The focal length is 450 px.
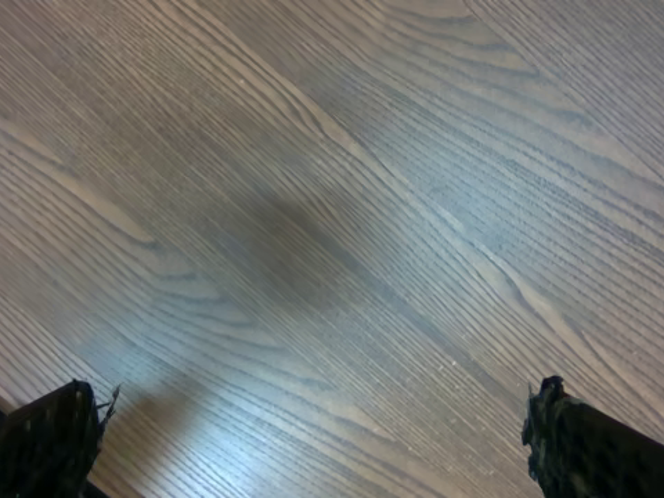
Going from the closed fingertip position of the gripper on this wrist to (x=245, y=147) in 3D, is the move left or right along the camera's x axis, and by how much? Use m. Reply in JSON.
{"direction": "left", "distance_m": 0.063}

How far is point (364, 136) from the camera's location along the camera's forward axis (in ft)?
1.123

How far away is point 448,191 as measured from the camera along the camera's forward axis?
1.133ft

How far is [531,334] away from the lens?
355 mm

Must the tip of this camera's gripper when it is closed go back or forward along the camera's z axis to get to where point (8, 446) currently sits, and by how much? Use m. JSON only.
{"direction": "back", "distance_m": 0.026}

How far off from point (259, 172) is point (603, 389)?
32.1 cm

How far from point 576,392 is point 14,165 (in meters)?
0.484

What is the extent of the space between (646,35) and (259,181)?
304mm

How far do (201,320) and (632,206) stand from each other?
1.133ft

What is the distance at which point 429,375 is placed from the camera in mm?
361

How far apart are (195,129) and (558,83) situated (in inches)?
10.81

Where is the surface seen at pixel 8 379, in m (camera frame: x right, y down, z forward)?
(-0.274, 0.111, 0.369)

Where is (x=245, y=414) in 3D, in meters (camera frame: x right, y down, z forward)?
(-0.071, 0.136, 0.368)

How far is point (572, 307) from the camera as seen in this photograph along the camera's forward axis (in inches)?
13.88

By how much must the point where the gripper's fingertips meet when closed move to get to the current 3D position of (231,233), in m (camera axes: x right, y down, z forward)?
(-0.075, -0.046, 0.257)

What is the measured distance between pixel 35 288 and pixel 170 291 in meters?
0.115

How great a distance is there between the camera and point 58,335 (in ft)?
1.194

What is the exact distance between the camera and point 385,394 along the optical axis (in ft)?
1.191

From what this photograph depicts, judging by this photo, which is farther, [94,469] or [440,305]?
[94,469]

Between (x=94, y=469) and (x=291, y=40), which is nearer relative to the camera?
(x=291, y=40)

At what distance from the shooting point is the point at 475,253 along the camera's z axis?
0.350m

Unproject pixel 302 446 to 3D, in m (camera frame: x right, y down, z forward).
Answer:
(-0.025, 0.163, 0.369)

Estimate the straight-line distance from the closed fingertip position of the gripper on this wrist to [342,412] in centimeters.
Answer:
28.8

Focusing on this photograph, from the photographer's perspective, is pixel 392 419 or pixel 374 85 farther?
pixel 392 419

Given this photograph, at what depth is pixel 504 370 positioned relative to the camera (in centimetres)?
35.9
